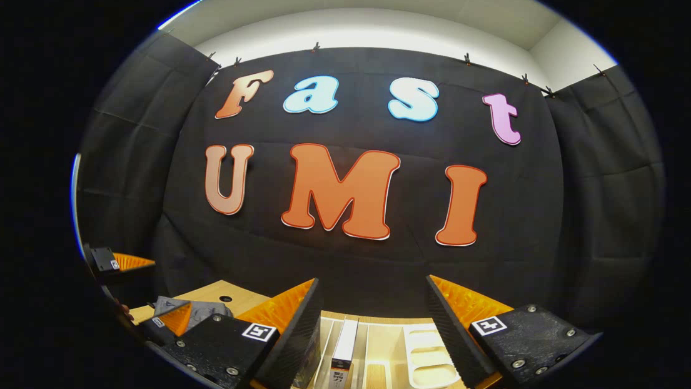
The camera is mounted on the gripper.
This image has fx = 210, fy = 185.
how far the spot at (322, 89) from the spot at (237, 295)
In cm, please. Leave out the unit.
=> 99.5
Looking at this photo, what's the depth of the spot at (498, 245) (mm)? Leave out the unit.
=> 525
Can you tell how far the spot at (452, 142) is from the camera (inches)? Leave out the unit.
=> 22.0
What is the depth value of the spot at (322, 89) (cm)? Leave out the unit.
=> 64.5
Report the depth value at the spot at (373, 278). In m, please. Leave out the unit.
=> 0.606
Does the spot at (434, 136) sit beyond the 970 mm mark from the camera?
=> No
